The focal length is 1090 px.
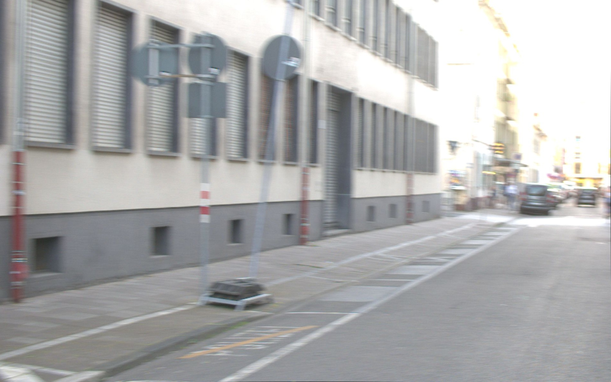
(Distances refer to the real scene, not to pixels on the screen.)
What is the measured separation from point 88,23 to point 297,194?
10.2 metres

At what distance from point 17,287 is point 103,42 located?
378cm

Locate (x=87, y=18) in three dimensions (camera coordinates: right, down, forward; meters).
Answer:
(-2.76, -2.14, 13.96)

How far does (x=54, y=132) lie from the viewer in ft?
44.4

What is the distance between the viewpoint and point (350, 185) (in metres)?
29.7

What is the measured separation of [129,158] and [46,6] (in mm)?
2789

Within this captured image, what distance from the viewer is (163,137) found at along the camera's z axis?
1684 centimetres

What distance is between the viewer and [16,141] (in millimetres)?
12356

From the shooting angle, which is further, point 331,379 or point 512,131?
point 512,131

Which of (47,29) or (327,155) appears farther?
(327,155)

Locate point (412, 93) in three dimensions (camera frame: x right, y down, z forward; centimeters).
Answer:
(376, -319, 3749)

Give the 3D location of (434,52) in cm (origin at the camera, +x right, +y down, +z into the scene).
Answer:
(505, -518, 4211)

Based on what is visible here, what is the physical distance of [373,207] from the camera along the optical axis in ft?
104

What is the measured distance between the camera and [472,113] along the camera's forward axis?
5926 cm

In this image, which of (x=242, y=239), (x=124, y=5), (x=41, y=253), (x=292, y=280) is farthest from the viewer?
(x=242, y=239)

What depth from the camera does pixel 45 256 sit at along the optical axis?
44.4ft

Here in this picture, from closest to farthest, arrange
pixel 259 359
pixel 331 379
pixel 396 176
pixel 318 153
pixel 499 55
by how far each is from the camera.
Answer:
pixel 331 379 → pixel 259 359 → pixel 318 153 → pixel 396 176 → pixel 499 55

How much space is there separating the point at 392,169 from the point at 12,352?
2572 cm

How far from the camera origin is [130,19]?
1560cm

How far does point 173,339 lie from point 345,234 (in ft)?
57.4

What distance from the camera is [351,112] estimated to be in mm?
29724

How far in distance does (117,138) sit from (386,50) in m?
18.5

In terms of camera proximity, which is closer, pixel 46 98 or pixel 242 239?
pixel 46 98
